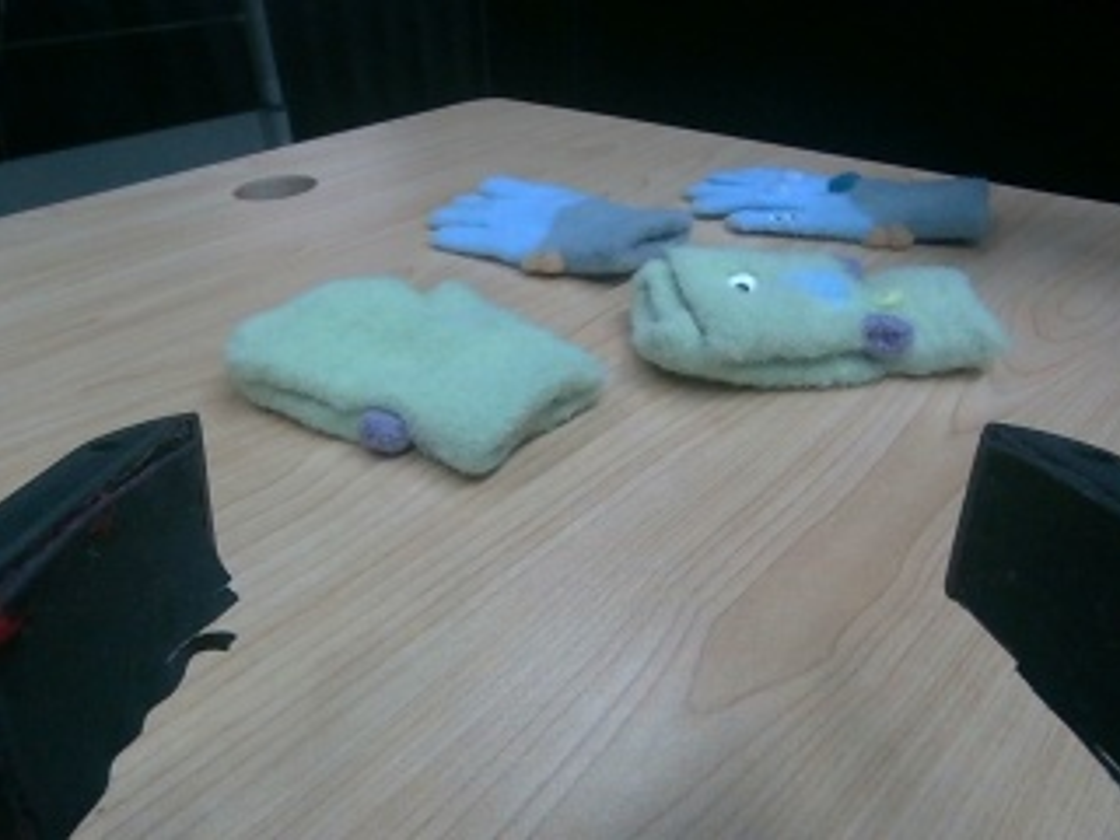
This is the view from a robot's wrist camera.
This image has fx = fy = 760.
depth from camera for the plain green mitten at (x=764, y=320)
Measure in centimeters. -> From the lens, the plain green mitten at (x=764, y=320) is about 23.4cm away.
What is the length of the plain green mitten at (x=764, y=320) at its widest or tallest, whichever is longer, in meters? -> Tip to tip, the plain green mitten at (x=764, y=320) measures about 0.117m.
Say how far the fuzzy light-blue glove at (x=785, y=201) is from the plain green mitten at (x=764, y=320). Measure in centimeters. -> The plain green mitten at (x=764, y=320) lies at a distance from the fuzzy light-blue glove at (x=785, y=201) of about 15.7cm.
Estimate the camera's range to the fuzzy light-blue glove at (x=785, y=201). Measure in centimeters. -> The fuzzy light-blue glove at (x=785, y=201) sits 36.2cm from the camera.
